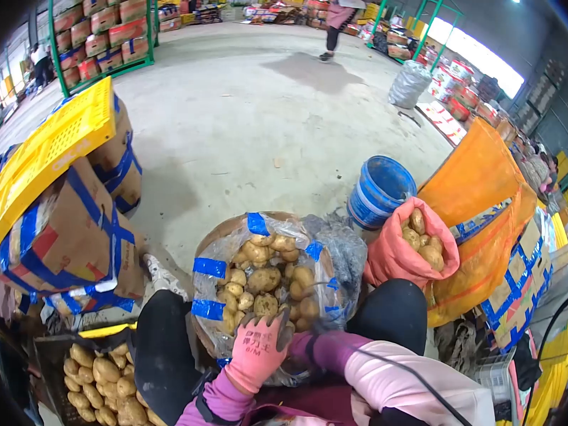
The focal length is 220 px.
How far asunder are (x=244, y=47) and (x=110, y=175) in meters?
2.259

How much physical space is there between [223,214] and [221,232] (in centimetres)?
30.4

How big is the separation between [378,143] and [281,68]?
1.225m

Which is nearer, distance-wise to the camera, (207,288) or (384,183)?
(207,288)

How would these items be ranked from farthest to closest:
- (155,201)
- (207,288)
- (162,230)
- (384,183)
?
(384,183)
(155,201)
(162,230)
(207,288)

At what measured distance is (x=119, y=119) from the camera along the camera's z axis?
579mm

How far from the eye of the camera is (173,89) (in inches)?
55.91

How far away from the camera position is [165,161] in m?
1.068

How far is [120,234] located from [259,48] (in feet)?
8.257

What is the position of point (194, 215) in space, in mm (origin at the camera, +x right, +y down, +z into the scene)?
(-382, 10, 880)

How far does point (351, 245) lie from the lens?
76.9 cm

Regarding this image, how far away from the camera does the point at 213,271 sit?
1.747 ft

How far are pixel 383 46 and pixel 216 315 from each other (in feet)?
16.489

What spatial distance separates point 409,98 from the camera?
69.73 inches

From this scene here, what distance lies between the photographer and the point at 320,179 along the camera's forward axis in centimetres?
112.1

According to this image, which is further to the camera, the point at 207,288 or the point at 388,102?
the point at 388,102

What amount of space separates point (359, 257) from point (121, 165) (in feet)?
3.089

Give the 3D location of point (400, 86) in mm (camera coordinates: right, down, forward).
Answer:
(1170, -1288, 1713)

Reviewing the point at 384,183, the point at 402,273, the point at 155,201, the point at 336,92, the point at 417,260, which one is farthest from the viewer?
the point at 336,92

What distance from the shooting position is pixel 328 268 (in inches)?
23.35

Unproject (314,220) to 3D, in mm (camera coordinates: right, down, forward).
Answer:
(128, 31, 909)

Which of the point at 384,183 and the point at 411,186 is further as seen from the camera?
the point at 384,183

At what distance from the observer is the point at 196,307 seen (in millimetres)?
465
